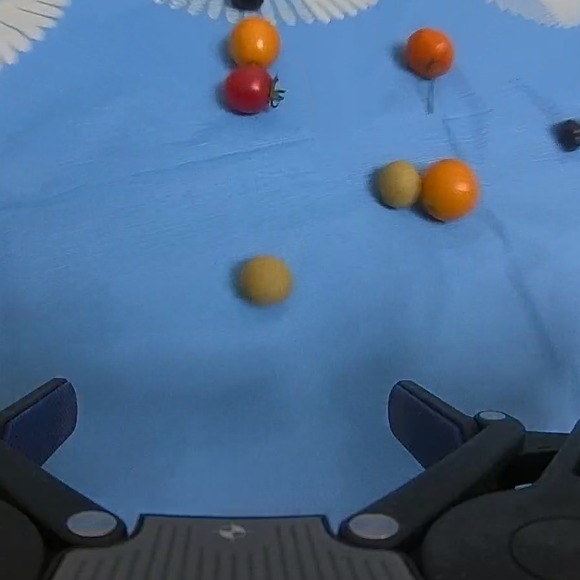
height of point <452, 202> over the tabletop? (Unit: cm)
1.5 cm
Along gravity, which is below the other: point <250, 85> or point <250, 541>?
Point <250, 85>
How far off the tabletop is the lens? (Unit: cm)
24.3 cm
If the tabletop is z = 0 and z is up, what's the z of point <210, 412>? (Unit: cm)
0.0 cm
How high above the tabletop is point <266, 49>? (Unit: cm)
1.9 cm
